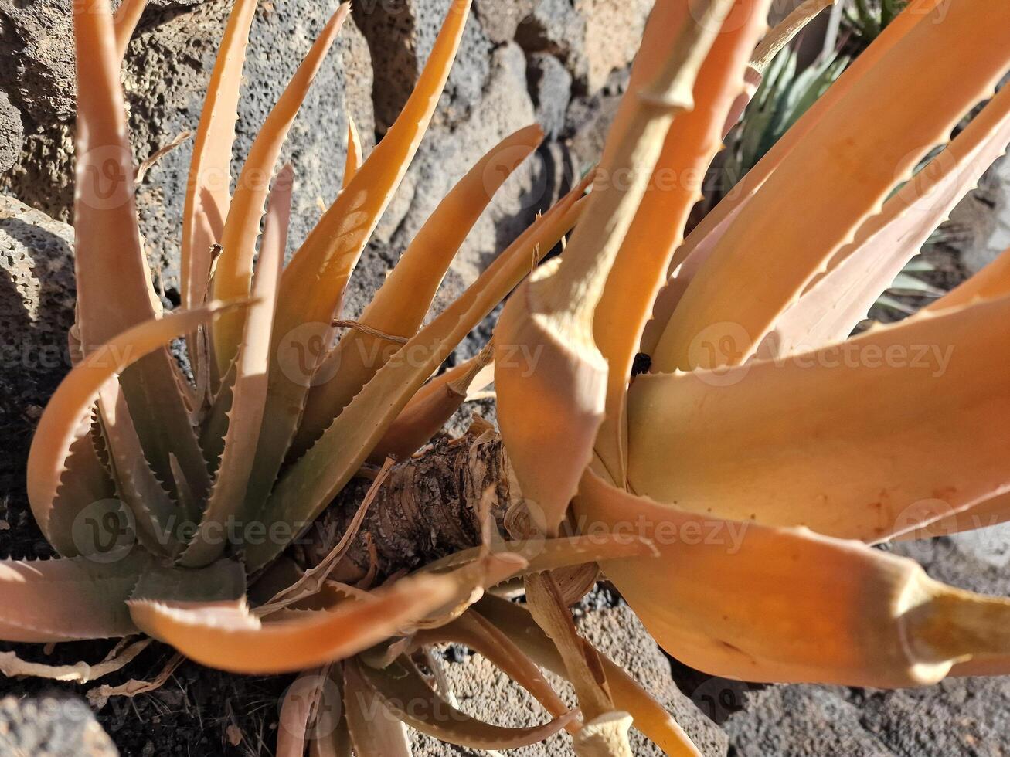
### Length of the thick succulent leaf located at (246, 385)? In centimeters, please. Reply in plain English.
Taking its longest dimension, the thick succulent leaf located at (246, 385) measures about 23.0 cm.

